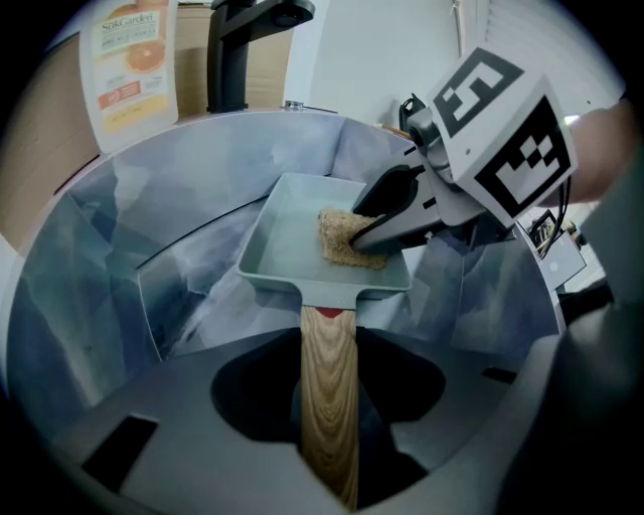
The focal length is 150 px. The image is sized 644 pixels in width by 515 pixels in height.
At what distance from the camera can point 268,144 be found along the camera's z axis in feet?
0.578

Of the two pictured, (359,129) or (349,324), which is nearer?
(349,324)

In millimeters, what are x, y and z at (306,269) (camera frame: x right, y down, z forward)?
(-20, 16, 170)

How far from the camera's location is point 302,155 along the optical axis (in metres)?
0.235

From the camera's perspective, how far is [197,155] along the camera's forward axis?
0.118 meters

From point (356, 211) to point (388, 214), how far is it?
0.053 m

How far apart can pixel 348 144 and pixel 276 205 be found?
0.674ft

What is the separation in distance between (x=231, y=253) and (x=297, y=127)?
205 mm

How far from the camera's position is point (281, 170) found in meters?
0.227

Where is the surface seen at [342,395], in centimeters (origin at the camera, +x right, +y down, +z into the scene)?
(1.0, 8.1, 6.9)

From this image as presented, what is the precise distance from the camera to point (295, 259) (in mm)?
176

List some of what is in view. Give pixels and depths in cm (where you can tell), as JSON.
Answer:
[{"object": "wooden handle", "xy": [329, 423]}, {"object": "pan", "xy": [286, 236], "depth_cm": 19.4}, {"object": "sink", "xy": [121, 232]}]

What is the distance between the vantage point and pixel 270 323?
0.130m

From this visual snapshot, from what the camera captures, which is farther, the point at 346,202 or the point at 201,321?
the point at 346,202

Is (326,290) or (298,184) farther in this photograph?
(298,184)

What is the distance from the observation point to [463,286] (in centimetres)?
18.8

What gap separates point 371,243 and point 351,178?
230 millimetres

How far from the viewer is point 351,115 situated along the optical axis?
2.061ft
